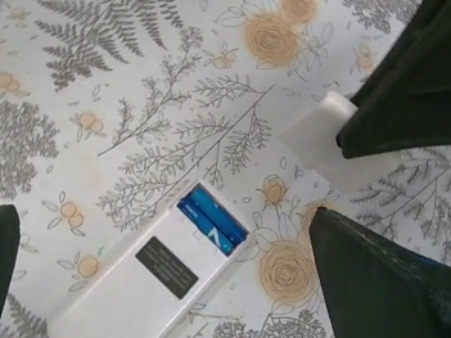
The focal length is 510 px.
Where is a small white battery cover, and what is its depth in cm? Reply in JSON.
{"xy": [310, 135], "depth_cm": 23.1}
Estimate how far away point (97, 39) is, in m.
0.350
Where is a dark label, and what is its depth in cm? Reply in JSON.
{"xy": [161, 262], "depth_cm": 29.4}
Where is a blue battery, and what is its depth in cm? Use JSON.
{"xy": [186, 206], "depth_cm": 31.2}
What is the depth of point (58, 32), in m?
0.345
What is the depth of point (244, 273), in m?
0.322
